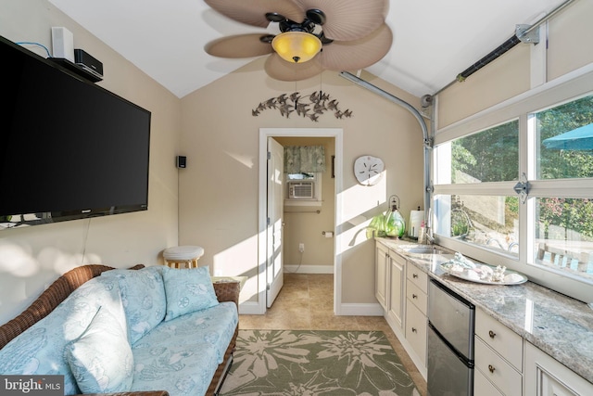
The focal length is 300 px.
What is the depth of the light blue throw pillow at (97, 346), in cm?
125.1
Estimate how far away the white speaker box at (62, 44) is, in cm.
163.3
